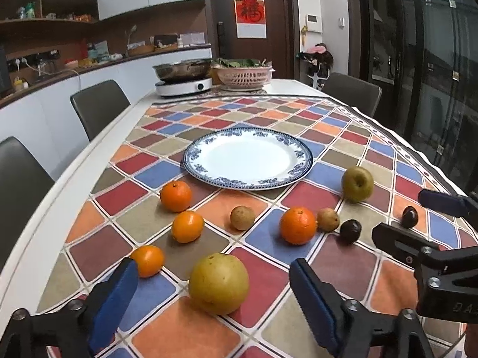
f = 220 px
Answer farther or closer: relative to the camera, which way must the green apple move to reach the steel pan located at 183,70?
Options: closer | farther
farther
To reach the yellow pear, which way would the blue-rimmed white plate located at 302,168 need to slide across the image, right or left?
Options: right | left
left
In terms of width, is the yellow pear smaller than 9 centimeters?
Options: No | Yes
Yes
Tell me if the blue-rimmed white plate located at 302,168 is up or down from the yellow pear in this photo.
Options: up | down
up
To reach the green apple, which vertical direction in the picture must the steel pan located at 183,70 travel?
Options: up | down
down
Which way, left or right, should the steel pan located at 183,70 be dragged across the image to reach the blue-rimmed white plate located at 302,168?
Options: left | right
right
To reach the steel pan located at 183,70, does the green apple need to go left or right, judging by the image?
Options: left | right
left
